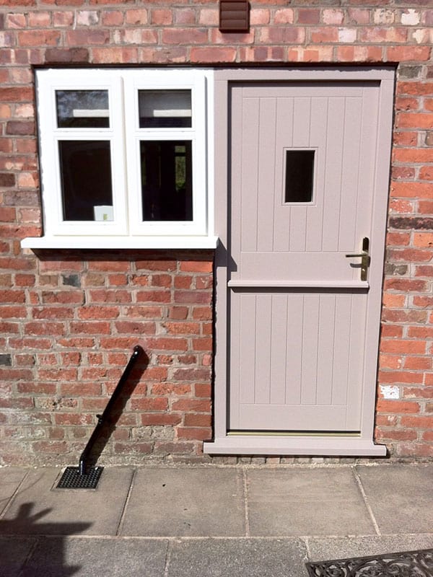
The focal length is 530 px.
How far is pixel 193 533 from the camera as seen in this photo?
2945 mm

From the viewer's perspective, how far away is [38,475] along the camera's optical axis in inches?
138

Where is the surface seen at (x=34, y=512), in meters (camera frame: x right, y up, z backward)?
(-1.08, -1.32, -3.14)

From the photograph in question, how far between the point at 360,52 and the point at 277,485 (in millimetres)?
2667

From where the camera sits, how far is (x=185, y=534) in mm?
2939

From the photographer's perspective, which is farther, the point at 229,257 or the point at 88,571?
the point at 229,257

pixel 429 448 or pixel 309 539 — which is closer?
pixel 309 539

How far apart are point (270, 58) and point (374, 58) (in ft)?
1.96

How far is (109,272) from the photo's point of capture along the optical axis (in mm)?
3375

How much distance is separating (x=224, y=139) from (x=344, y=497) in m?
2.29

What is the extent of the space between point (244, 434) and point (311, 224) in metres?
1.49

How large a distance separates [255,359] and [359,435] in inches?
34.9

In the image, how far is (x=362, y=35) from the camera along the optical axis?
3053 mm

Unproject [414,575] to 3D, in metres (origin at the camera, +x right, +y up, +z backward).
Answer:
(0.97, -1.40, -2.60)

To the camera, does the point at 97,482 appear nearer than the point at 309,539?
No

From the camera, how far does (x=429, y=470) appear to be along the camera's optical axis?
11.5ft

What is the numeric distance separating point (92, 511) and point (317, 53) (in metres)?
2.98

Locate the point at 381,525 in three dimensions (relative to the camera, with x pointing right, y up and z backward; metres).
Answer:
(0.92, -1.33, -2.98)

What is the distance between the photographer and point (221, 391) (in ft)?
11.7

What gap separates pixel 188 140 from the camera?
3.23m

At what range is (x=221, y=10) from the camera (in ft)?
9.95
